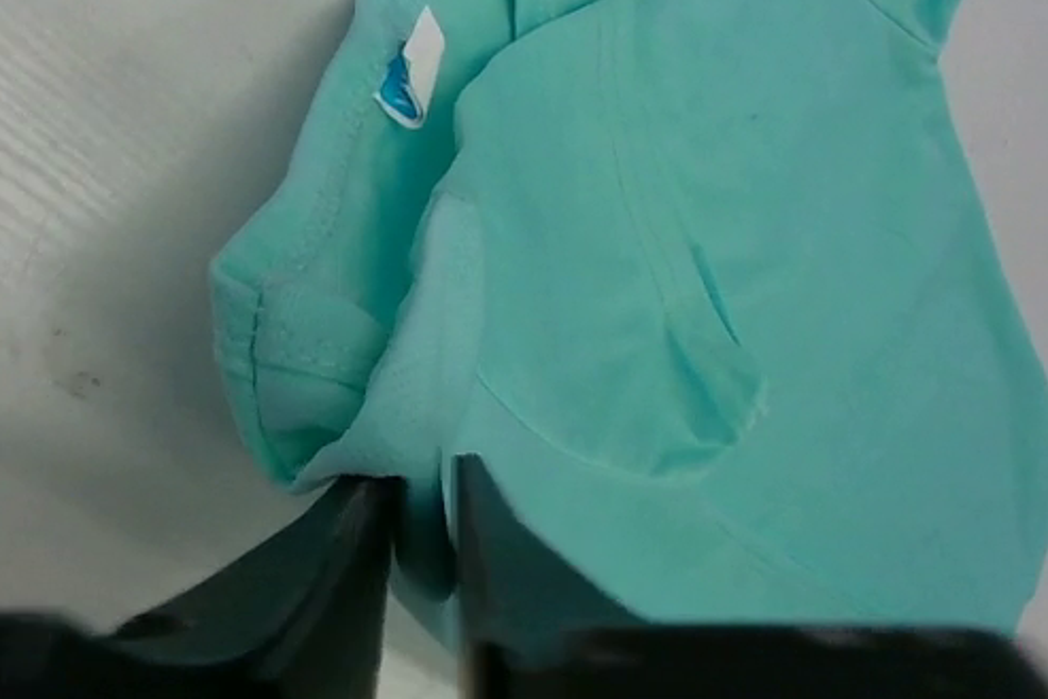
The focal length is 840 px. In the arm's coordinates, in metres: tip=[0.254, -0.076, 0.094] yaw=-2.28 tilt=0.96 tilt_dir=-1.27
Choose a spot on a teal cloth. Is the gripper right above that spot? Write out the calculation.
Teal cloth: pixel (672, 266)
Going straight down, the gripper lands at: (279, 416)
Offset right in the picture ≈ 0.148 m
Offset up in the picture ≈ 0.036 m
Picture right, in the arm's axes = (cos(yaw), sin(yaw)) = (cos(-2.28), sin(-2.28)) = (-0.651, -0.759)
Picture up, in the arm's axes = (-sin(yaw), cos(yaw)) = (0.759, -0.651)
Move = offset right · picture right + offset up · picture up = 0.148 · (-0.651, -0.759) + 0.036 · (0.759, -0.651) = (-0.069, -0.136) m
Goal = tip + move = (0.254, -0.076) + (-0.069, -0.136) = (0.185, -0.212) m
Distance to move = √((-0.069)² + (-0.136)²) = 0.153 m
Lined up (within 0.02 m)? 0.153 ≥ 0.02, so no
